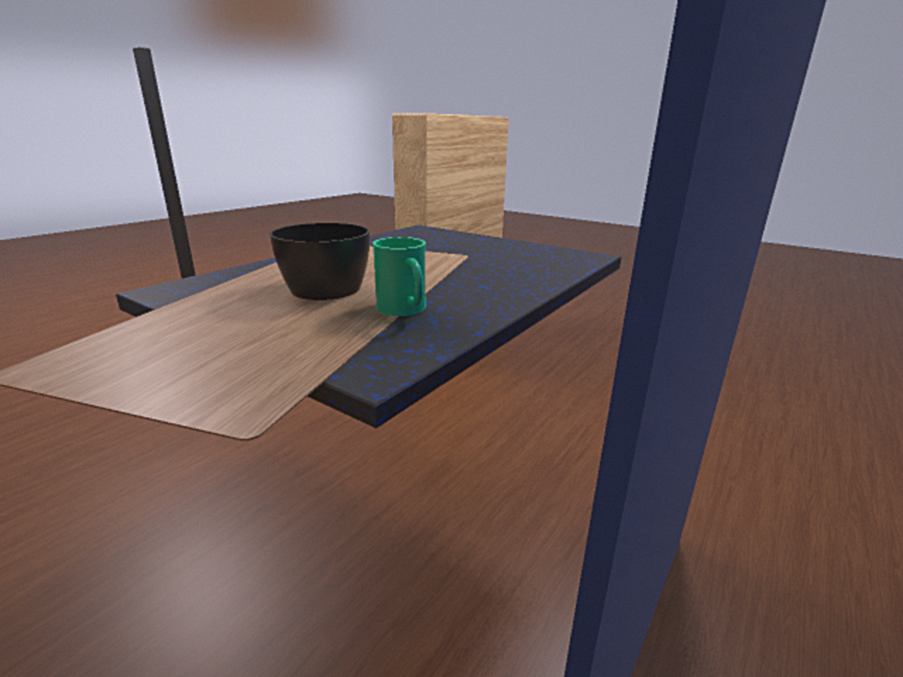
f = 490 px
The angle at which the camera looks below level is 24°.
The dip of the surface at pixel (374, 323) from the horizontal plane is 0°.
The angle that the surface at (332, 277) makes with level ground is 75°.
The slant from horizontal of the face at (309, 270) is 79°.
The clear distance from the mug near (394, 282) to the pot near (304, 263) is 39 millimeters.
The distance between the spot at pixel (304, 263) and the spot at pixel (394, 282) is 136 millimeters.
